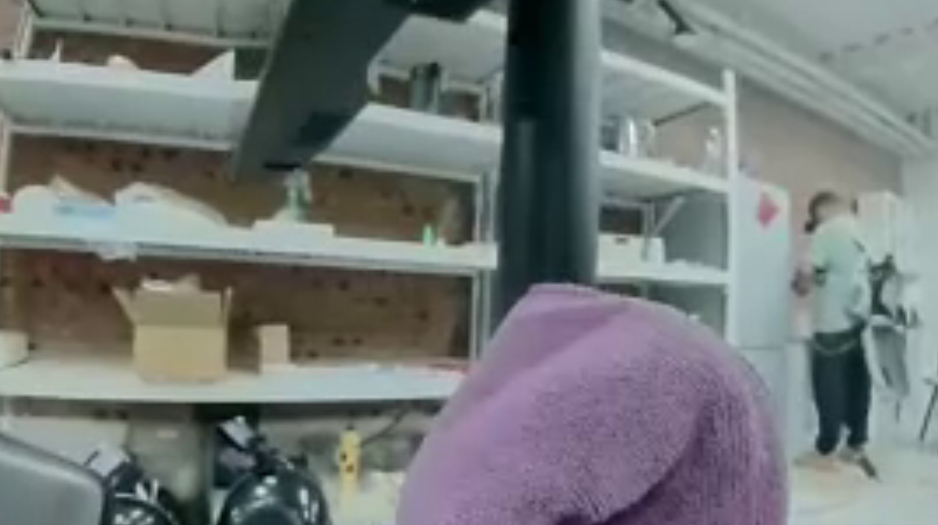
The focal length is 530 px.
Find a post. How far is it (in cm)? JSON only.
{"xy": [551, 92], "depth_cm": 25.4}
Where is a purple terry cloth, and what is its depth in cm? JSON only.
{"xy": [603, 421], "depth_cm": 9.9}
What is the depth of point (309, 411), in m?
2.071
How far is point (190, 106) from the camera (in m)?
1.459
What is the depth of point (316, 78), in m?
0.316
